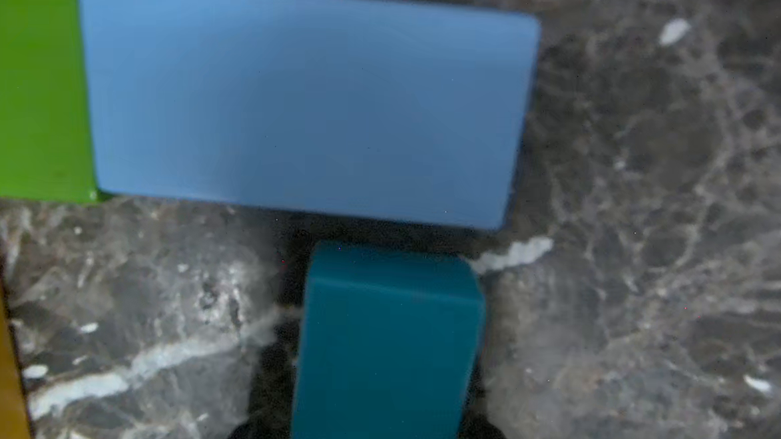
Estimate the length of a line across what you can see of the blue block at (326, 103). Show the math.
Physical span ≈ 5.9 cm
Edge pixels: (87, 79), (522, 123)
Span in pixels = sqrt((522 - 87)^2 + (123 - 79)^2) = 437 px
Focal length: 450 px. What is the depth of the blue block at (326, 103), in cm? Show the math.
Depth = focal length * physical span / span in pixels = 450 * 5.9 / 437 = 6.1 cm
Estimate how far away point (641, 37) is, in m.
0.07
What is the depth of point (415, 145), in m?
0.06
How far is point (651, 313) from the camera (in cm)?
8.7
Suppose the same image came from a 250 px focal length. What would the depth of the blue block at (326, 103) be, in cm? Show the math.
Depth = focal length * physical span / span in pixels = 250 * 5.9 / 437 = 3.4 cm
